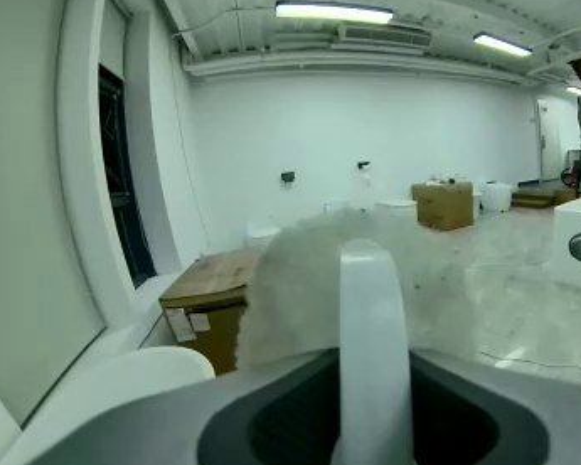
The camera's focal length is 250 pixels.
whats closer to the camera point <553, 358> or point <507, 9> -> point <553, 358>
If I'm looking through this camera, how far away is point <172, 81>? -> 7.4 ft
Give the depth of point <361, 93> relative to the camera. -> 10.1 ft
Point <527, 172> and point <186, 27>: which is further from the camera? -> point <527, 172>
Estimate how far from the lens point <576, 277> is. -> 3.4 ft
